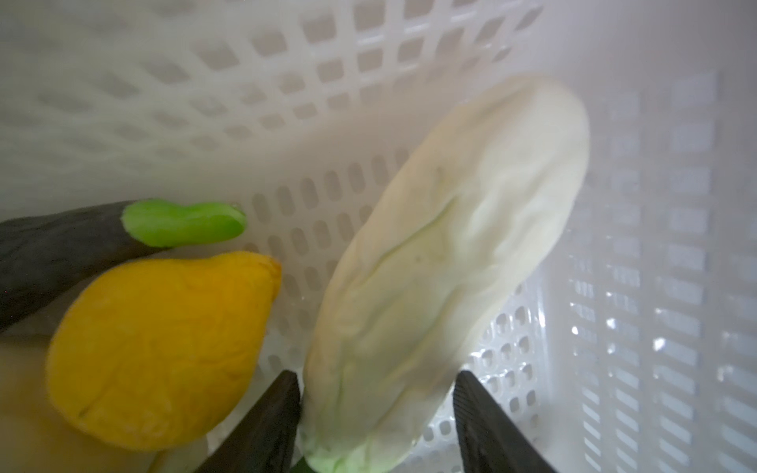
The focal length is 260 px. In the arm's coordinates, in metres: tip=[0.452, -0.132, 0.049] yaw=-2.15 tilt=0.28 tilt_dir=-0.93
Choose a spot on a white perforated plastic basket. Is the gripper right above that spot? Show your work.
White perforated plastic basket: pixel (621, 358)
Where the gripper would land: (375, 388)
Error right in the image ≈ 0.093 m
Error up in the image ≈ 0.007 m
Image right, in the arm's axes = (cos(yaw), sin(yaw)) = (cos(-2.15), sin(-2.15)) = (-0.547, -0.837)
Image up, in the arm's axes = (-sin(yaw), cos(yaw)) = (0.837, -0.547)
Move = error right × image right + error up × image up = 0.093 × (-0.547, -0.837) + 0.007 × (0.837, -0.547) = (-0.045, -0.082) m
Target = tip + move = (0.452, -0.132) + (-0.045, -0.082) = (0.407, -0.214) m
Distance to move = √((-0.045)² + (-0.082)²) = 0.094 m
Lined up (within 0.02 m)? 0.094 ≥ 0.02, so no
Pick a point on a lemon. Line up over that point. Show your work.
Lemon: pixel (156, 343)
Where the gripper would land: (375, 388)
Error right in the image ≈ -0.058 m
Error up in the image ≈ 0.030 m
Image right, in the arm's axes = (cos(yaw), sin(yaw)) = (cos(-2.15), sin(-2.15)) = (-0.547, -0.837)
Image up, in the arm's axes = (-sin(yaw), cos(yaw)) = (0.837, -0.547)
Move = error right × image right + error up × image up = -0.058 × (-0.547, -0.837) + 0.030 × (0.837, -0.547) = (0.057, 0.032) m
Target = tip + move = (0.452, -0.132) + (0.057, 0.032) = (0.509, -0.100) m
Distance to move = √(0.057² + 0.032²) = 0.065 m
Lined up before moving (within 0.02 m)? 0.065 ≥ 0.02, so no
